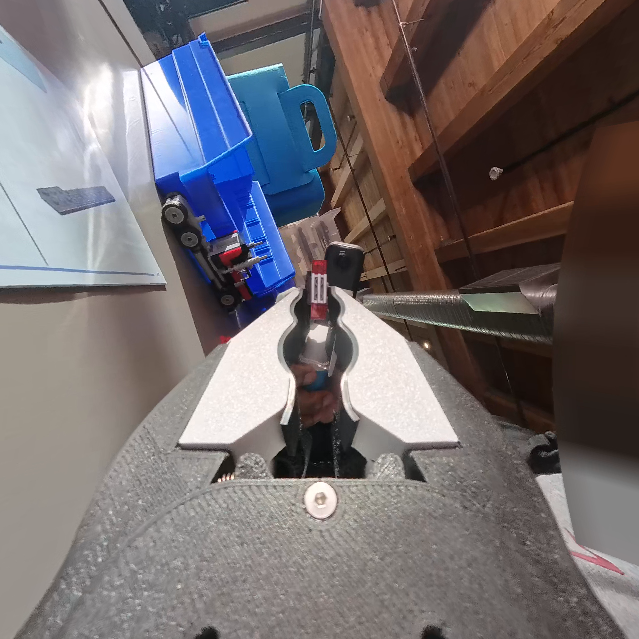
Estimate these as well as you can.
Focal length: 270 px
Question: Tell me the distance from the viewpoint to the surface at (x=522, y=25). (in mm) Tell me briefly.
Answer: 2166 millimetres or so.

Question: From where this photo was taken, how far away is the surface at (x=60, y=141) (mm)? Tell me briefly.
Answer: 136 millimetres, roughly.

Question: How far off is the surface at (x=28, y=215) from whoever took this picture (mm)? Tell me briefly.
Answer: 100 millimetres.

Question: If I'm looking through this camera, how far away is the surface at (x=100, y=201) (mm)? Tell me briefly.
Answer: It's about 151 millimetres away.

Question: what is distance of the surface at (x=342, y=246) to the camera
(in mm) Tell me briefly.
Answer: Depth: 304 millimetres.

